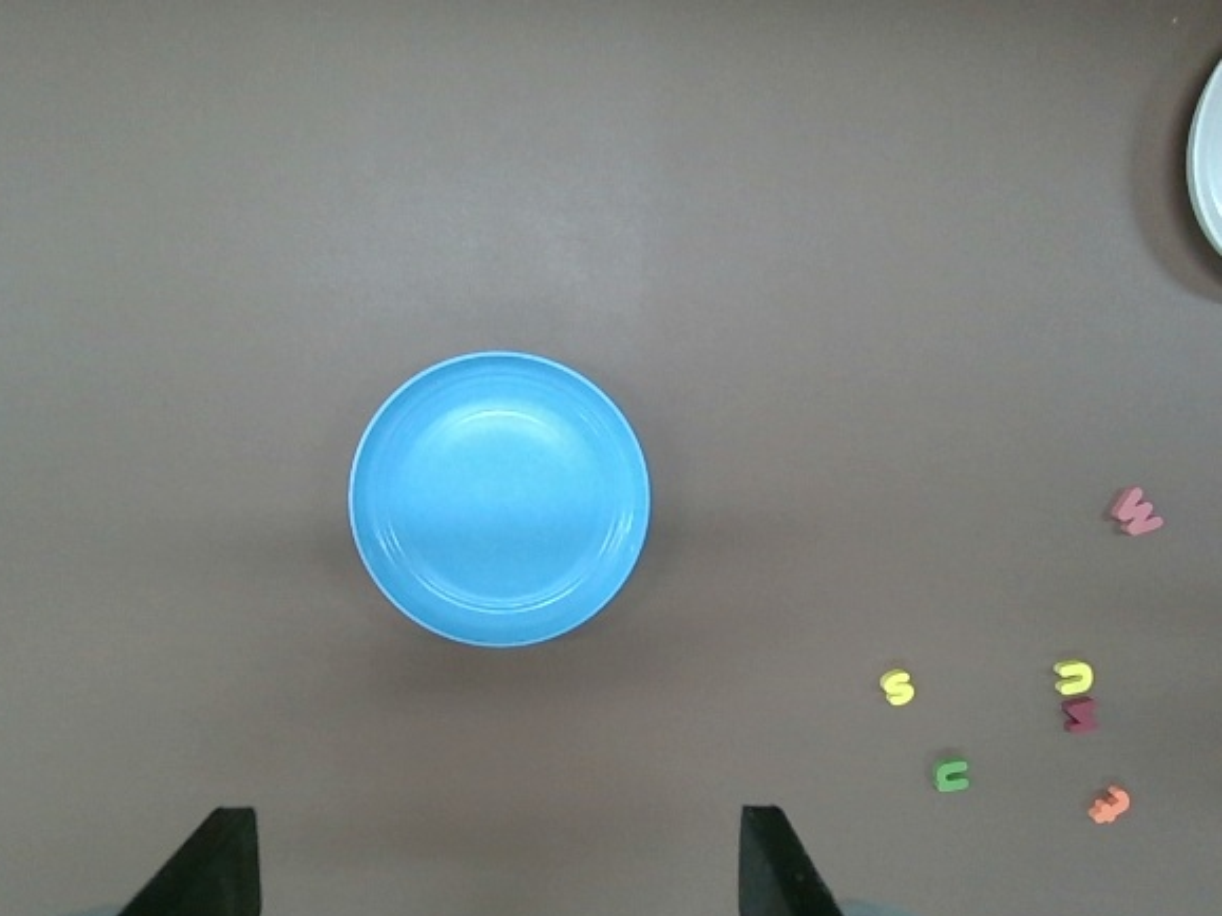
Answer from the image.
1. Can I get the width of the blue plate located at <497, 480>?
around 20 cm
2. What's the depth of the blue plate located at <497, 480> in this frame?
around 56 cm
